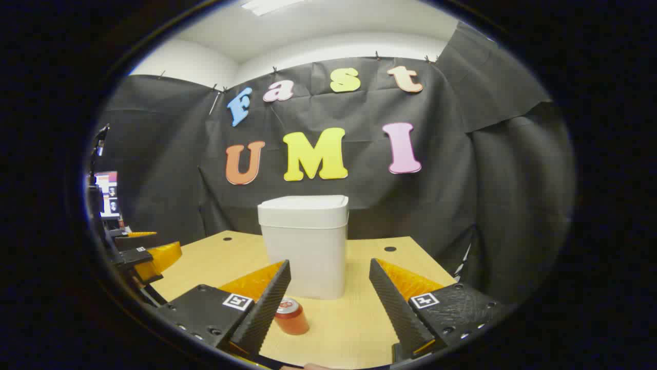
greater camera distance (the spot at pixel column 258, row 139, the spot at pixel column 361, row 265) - the spot at pixel column 258, row 139
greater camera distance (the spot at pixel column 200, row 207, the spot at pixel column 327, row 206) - the spot at pixel column 200, row 207
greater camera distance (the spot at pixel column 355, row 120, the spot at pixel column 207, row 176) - the spot at pixel column 207, row 176
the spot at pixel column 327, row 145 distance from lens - 834 millimetres
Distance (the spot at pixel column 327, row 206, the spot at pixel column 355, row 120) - 691 millimetres
